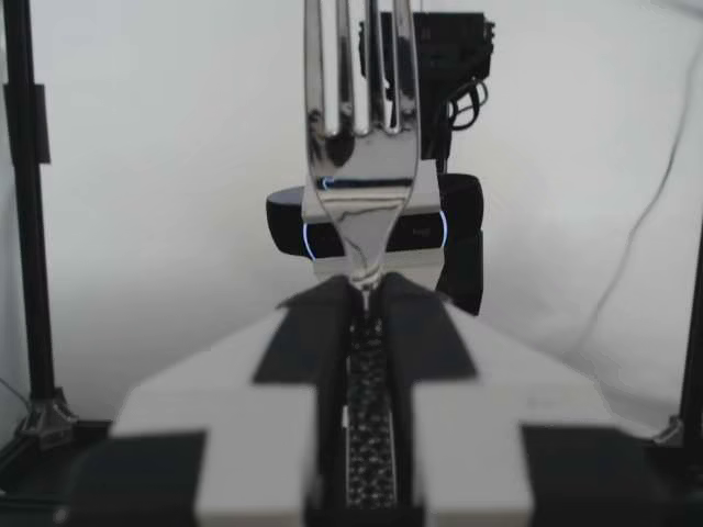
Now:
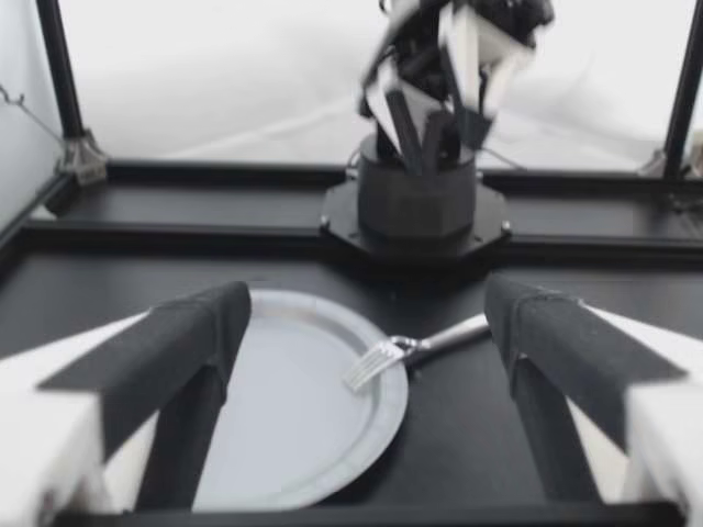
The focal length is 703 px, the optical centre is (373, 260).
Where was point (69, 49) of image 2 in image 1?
[51, 305]
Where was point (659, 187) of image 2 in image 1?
[680, 456]
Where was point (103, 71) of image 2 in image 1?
[85, 327]
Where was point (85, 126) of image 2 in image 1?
[56, 386]
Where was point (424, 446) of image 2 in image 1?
out of view
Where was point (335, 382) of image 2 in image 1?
out of view
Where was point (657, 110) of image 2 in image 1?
[667, 372]
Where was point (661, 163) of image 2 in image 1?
[679, 430]
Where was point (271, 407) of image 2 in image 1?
out of view
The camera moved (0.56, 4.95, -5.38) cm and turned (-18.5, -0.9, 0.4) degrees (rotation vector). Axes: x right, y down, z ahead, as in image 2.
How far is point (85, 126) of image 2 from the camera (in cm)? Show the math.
In image 1: (56, 386)
Lens distortion: small
Corrected for the turn = (56, 386) rotated by (18.5, 0.9, -0.4) degrees = (71, 159)
Shift in y = 159 − 126 = 33 px
Pixels from centre = 159 − 260 = -101 px
Depth = (focal length × move down − pixels from centre × move ahead) / shift = (703 × 4.95 − (-101) × (-5.38)) / 33 = (3479.85 − 543.38) / 33 = 2936.47 / 33 = 89.0 cm
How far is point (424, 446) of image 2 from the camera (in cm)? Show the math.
In image 1: out of view, so can't triangulate
Estimated depth ≈ 49.9 cm
